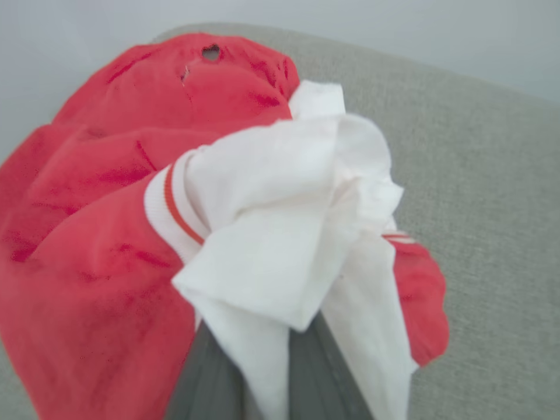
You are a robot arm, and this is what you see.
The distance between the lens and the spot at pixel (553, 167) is one hundred eighty-five millimetres.
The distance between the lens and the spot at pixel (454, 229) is one hundred sixty-eight millimetres.
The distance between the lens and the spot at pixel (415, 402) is one hundred thirty-nine millimetres.
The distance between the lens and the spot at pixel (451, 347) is one hundred forty-six millimetres.
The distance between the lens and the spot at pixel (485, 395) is one hundred thirty-nine millimetres.
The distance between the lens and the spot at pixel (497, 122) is one hundred ninety-eight millimetres.
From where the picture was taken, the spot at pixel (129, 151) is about one hundred fifty-six millimetres away.
